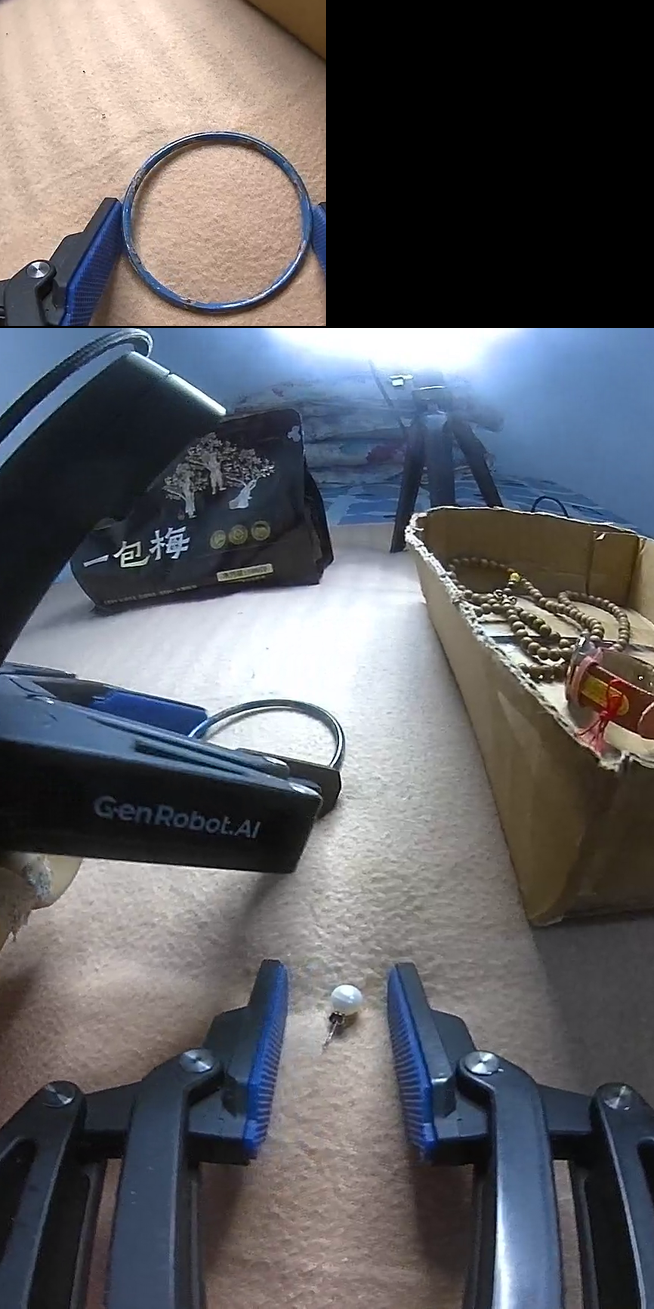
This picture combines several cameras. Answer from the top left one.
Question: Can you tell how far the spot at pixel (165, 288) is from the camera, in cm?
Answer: 11.0 centimeters.

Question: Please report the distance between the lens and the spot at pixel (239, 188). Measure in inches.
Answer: 4.8 inches.

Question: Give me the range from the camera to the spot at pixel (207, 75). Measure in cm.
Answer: 14.7 centimeters.

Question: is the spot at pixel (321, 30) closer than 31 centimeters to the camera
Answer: Yes.

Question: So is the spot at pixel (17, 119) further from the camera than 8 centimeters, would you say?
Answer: Yes.

